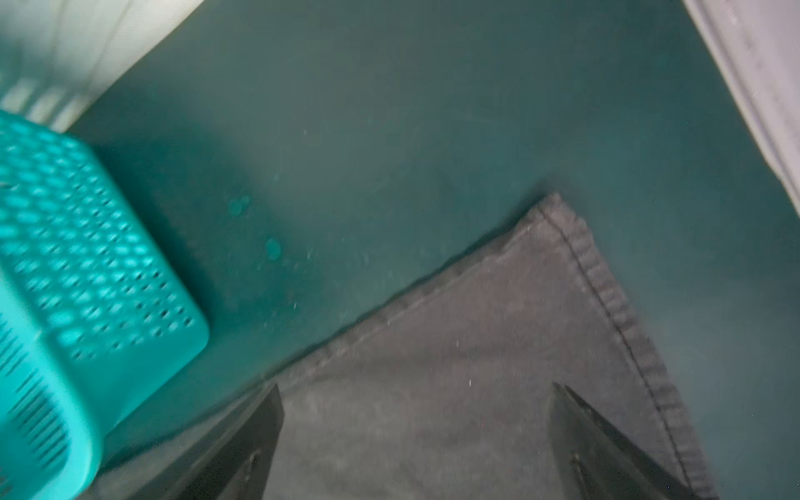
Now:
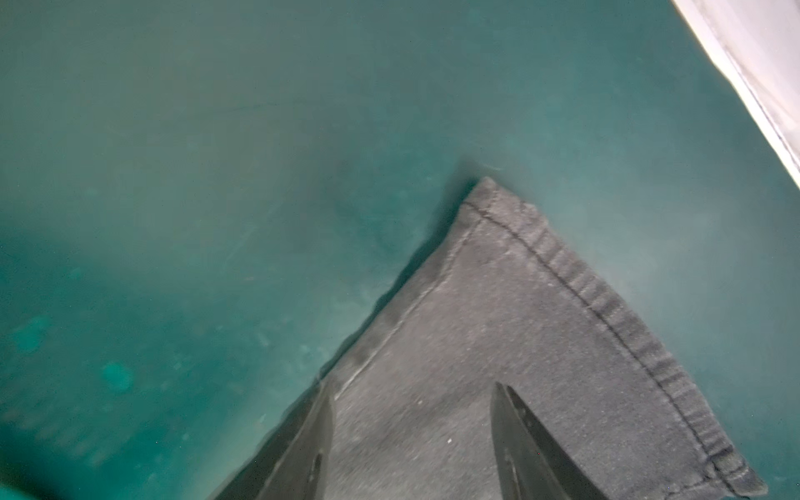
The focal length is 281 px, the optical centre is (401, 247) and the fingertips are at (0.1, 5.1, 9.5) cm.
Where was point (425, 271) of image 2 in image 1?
[491, 246]
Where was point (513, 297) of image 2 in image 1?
[551, 288]
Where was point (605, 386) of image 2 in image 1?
[609, 394]
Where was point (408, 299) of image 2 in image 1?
[473, 260]
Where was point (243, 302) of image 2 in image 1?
[362, 228]
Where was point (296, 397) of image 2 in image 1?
[372, 306]
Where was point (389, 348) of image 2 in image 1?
[449, 292]
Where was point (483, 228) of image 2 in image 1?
[543, 227]
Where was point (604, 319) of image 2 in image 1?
[621, 333]
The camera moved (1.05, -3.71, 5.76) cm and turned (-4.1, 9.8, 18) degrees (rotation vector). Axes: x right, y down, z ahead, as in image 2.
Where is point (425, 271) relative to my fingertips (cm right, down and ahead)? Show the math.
In image 1: (491, 246)
Lens distortion: small
With the camera's turn undone = (491, 246) rotated by (4.1, -9.8, -18) degrees = (434, 207)
Disparity in y = 207 − 271 = -64 px
Pixels from centre = 207 − 247 = -40 px
Depth = (focal length × move down − pixels from centre × move ahead) / disparity = (281 × (-3.71) − (-40) × 5.76) / (-64) = (-1042.51 − (-230.4)) / (-64) = -812.11 / (-64) = 12.7 cm
Right of the camera = (x − centre x) × depth / focal length = (425 − 401) × 12.7 / 281 = 1.1 cm
Down from the camera = (y − centre y) × depth / focal length = (271 − 247) × 12.7 / 281 = 1.1 cm
Offset = (right, down, depth) − fingertips = (1.1, 1.1, 12.7) − (0.1, 5.1, 9.5) = (1.0, -4.0, 3.2) cm
Is that point where the fingertips would close? no
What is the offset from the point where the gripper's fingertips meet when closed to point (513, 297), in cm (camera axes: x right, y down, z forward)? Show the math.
In image 1: (551, 288)
Lens distortion: small
With the camera's turn undone = (551, 288) rotated by (4.1, -9.8, -18) degrees = (496, 228)
Disparity in y = 228 − 297 = -69 px
Pixels from centre = 228 − 247 = -19 px
Depth = (focal length × move down − pixels from centre × move ahead) / disparity = (281 × (-3.71) − (-19) × 5.76) / (-69) = (-1042.51 − (-109.44)) / (-69) = -933.07 / (-69) = 13.5 cm
Right of the camera ≈ 5.4 cm
Down from the camera ≈ 2.2 cm
Offset = (right, down, depth) − fingertips = (5.4, 2.2, 13.5) − (0.1, 5.1, 9.5) = (5.3, -2.9, 4.0) cm
Is that point where the fingertips would close? no
